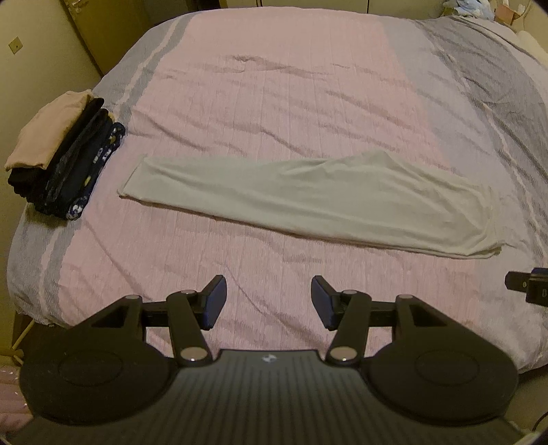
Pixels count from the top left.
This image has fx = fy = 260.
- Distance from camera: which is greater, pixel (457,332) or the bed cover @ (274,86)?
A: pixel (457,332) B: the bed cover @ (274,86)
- B
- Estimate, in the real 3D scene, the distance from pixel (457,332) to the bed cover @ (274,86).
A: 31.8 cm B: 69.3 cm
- B
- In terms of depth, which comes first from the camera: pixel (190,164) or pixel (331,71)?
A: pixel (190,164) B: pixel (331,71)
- A
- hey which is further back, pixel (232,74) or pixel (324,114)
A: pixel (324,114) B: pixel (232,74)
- B
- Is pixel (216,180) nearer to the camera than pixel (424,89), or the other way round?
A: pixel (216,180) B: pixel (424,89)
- A
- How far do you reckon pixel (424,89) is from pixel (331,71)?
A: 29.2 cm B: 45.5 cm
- A
